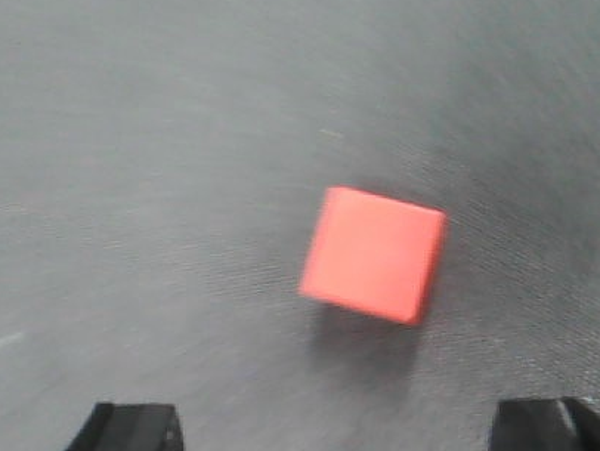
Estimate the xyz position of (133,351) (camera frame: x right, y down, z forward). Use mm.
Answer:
(-58, 44, 256)

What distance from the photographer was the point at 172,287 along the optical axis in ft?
0.845

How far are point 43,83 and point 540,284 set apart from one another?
0.630 feet

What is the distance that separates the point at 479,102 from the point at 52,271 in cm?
16.2

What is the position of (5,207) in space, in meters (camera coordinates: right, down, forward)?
(-0.107, -0.006, 0.272)

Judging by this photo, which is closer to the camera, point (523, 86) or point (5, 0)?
point (523, 86)

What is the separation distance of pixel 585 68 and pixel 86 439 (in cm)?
20.8

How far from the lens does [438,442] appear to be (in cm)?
23.5

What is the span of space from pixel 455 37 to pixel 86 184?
0.464 ft

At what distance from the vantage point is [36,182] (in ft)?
0.892

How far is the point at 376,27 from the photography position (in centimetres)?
26.1

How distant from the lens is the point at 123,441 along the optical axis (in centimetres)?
10.3

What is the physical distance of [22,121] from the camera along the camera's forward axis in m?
0.276

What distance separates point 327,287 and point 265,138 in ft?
0.232

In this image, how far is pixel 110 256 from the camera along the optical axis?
0.263 m

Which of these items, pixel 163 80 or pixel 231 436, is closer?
pixel 231 436

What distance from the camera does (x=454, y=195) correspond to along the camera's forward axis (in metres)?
0.247

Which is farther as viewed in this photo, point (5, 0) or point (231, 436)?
point (5, 0)

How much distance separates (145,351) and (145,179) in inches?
2.41

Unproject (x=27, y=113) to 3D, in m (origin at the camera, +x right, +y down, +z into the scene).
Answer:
(-0.100, -0.041, 0.277)

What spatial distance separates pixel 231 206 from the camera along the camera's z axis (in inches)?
10.20
